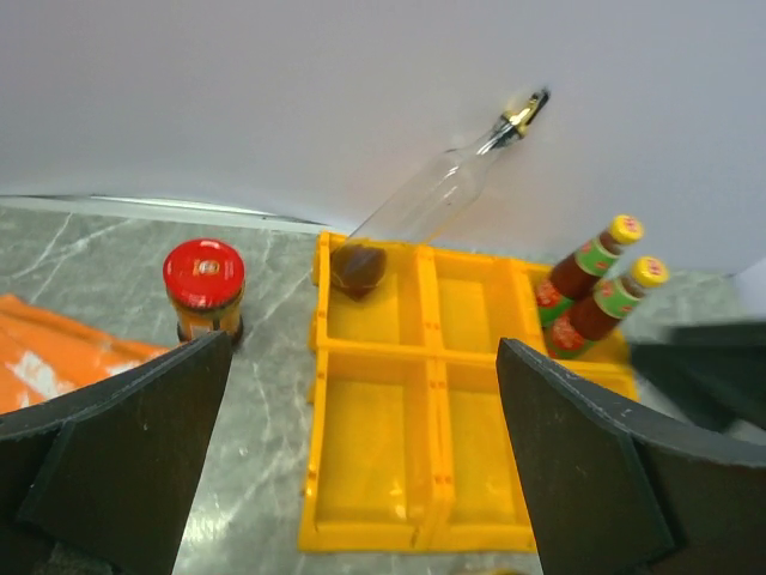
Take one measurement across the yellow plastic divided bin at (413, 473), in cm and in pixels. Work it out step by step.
True size ≈ 31.3 cm
Edge pixels: (417, 552), (431, 248)
Size in the image = sqrt((431 - 417)^2 + (552 - 248)^2) = 304 px
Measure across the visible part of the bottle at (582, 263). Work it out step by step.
True size ≈ 4.2 cm
Edge pixels: (573, 252), (596, 281)
Size in the image = sqrt((596 - 573)^2 + (281 - 252)^2) = 37 px
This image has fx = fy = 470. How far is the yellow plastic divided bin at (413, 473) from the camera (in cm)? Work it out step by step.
Depth = focal length * true size / size in the image = 470 * 31.3 / 304 = 48.4 cm
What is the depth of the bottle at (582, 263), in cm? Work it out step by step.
Depth = focal length * true size / size in the image = 470 * 4.2 / 37 = 53.4 cm
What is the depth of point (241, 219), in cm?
59.1
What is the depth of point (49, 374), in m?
0.409
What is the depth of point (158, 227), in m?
0.557
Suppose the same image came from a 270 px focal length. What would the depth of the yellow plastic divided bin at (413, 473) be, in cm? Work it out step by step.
Depth = focal length * true size / size in the image = 270 * 31.3 / 304 = 27.8 cm
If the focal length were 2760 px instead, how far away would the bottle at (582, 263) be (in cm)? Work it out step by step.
Depth = focal length * true size / size in the image = 2760 * 4.2 / 37 = 313.3 cm
